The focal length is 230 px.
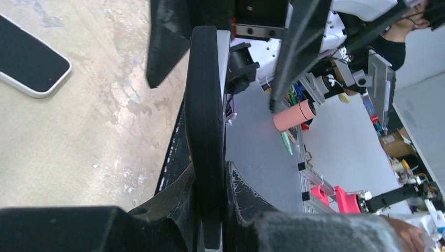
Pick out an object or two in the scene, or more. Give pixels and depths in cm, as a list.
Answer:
- phone [29,58]: 28.0 cm

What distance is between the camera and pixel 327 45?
45.2 cm

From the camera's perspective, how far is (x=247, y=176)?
21.84 inches

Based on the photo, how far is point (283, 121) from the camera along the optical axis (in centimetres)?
78.8

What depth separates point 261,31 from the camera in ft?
0.65

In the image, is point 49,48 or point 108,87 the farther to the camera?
point 108,87

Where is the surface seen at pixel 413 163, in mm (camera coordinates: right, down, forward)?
(2039, 383, 2417)

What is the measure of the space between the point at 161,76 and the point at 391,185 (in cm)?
262.3

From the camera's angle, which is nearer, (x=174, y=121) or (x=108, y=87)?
(x=108, y=87)

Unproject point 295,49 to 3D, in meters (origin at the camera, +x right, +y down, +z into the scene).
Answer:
(0.044, -0.050, 0.141)

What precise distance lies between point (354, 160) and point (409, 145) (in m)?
0.67

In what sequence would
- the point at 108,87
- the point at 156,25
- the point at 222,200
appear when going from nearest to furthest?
the point at 222,200
the point at 156,25
the point at 108,87

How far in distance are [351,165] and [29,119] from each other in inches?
105.89

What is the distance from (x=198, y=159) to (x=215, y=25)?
0.15 meters

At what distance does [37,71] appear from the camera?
0.28m

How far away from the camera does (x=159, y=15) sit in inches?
6.37

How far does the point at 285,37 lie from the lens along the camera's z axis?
137 millimetres

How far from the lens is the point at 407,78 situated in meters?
2.88
